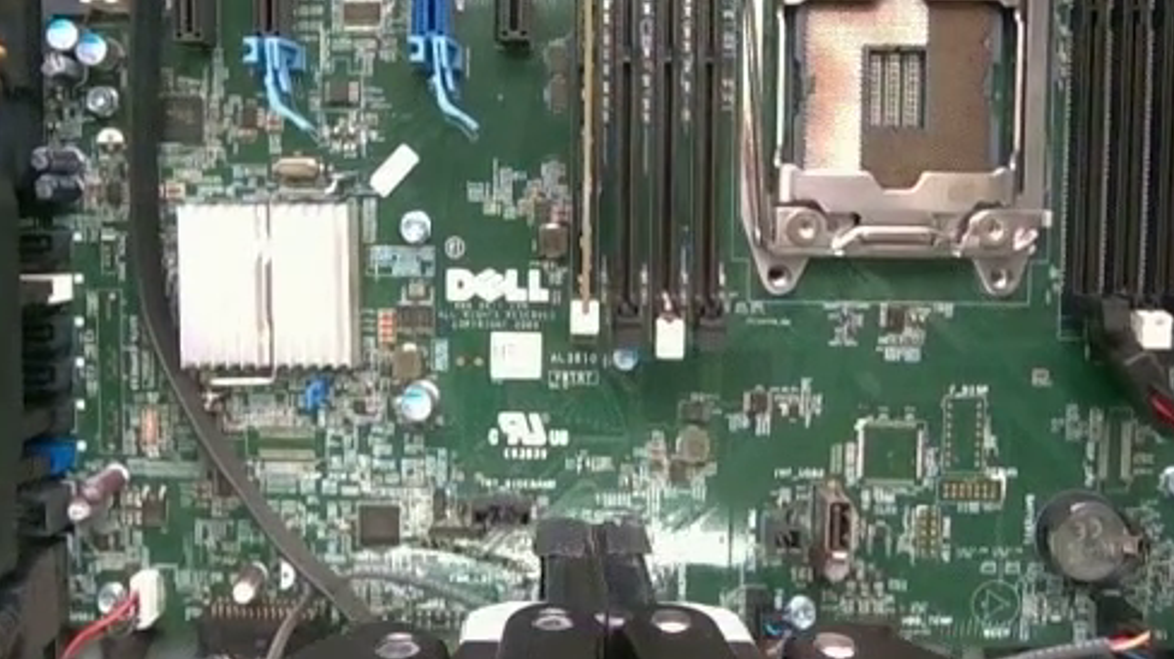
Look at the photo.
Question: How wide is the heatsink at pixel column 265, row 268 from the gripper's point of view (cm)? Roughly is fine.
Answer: about 5 centimeters

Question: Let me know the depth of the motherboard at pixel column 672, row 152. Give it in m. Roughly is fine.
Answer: about 0.24 meters

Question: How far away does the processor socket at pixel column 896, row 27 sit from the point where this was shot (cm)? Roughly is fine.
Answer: about 24 centimeters

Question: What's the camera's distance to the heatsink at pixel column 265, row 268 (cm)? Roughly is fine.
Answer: about 24 centimeters

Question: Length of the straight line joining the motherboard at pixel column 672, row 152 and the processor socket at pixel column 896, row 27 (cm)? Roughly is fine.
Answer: about 6 centimeters

